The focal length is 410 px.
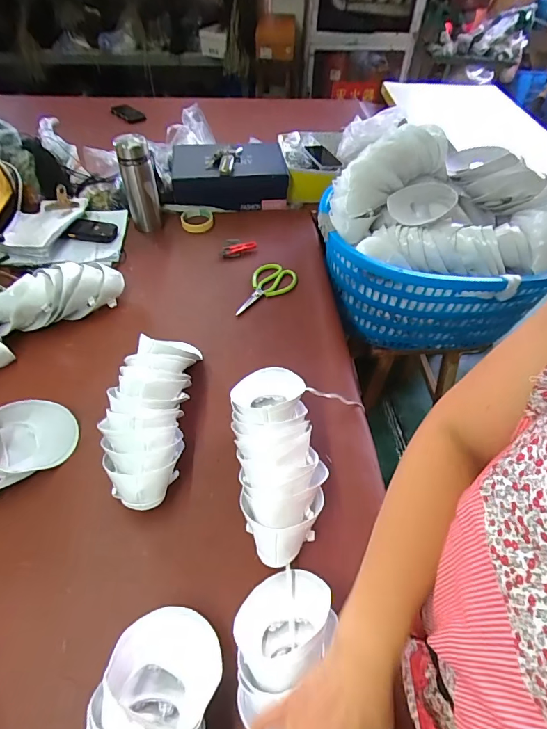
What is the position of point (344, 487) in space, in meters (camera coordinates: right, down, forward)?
(0.115, 0.199, 0.666)

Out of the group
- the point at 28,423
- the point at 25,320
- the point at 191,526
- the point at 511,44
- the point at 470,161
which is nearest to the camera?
the point at 191,526

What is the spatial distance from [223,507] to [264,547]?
10.8 cm

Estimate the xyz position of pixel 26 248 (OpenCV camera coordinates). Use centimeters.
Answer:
(-58.8, -27.5, 97.8)

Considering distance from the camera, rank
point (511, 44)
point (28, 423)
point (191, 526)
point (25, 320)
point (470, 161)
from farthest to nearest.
point (511, 44), point (470, 161), point (25, 320), point (28, 423), point (191, 526)

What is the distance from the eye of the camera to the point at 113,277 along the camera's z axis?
888 millimetres

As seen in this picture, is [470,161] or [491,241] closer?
[491,241]

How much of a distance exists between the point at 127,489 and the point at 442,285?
706 mm

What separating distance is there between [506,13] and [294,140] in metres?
1.536

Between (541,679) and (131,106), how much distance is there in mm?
2021

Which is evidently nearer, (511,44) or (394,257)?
(394,257)

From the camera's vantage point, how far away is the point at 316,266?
1.016 metres

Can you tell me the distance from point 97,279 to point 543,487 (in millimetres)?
869

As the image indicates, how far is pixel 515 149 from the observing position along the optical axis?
2.010 metres

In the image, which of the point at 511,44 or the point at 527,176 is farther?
the point at 511,44

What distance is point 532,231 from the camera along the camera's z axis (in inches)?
33.58

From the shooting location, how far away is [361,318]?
103.8 cm

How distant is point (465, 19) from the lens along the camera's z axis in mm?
1932

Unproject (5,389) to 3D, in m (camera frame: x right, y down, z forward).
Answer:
(-0.494, 0.047, 0.757)

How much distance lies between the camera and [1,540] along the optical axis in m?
0.573

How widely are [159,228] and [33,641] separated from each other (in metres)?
0.901

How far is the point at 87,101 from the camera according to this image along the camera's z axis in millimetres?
1690

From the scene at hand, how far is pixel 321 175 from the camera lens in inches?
44.56
